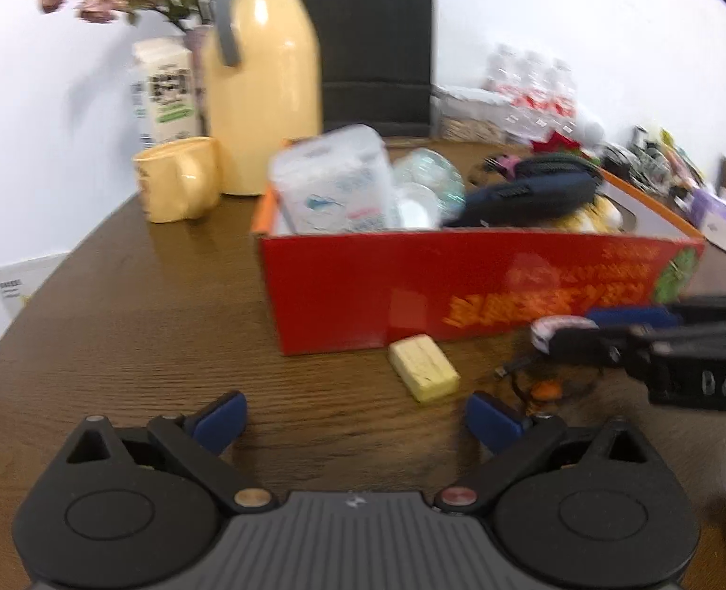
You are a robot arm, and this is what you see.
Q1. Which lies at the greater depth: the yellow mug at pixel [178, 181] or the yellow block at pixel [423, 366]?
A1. The yellow mug

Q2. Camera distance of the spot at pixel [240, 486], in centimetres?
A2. 6.0 centimetres

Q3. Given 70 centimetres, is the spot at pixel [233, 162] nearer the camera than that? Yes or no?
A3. Yes

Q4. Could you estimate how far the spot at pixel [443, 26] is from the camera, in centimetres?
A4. 48.7 centimetres

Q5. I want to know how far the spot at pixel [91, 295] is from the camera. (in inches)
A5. 9.2 inches

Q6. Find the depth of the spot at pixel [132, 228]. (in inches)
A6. 13.3 inches

